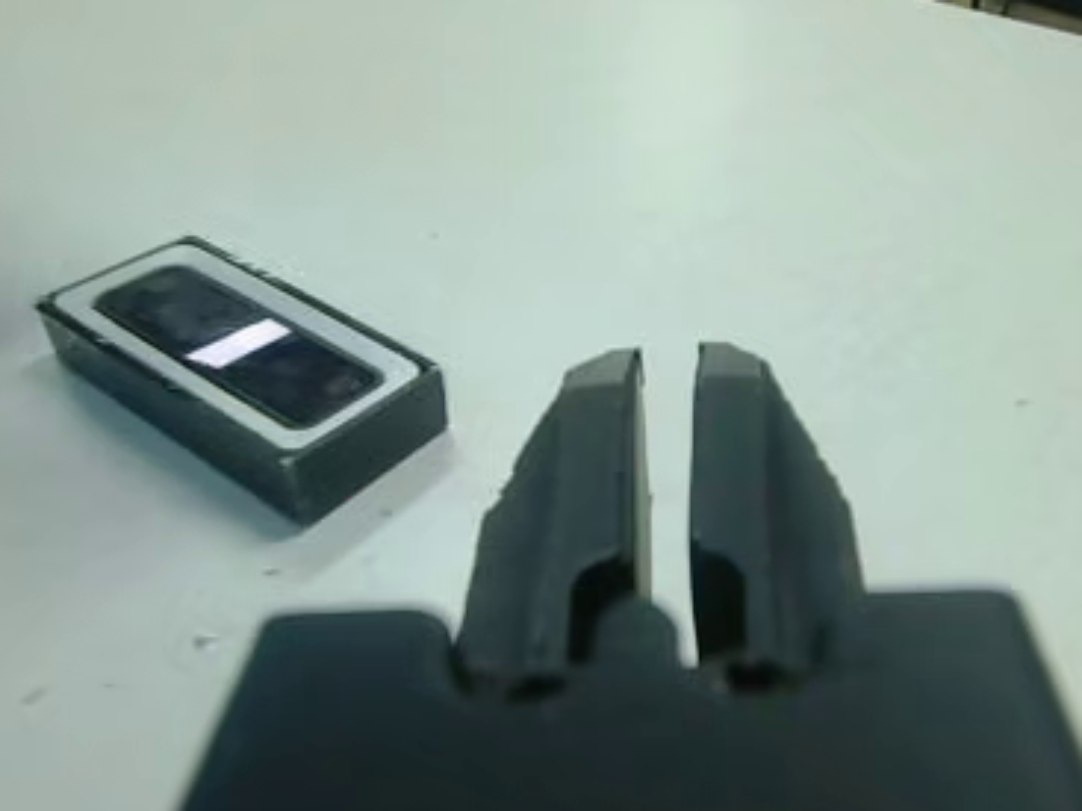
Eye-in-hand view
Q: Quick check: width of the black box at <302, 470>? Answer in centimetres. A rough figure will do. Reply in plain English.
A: Measured across, the black box at <302, 470> comes to 5 cm.
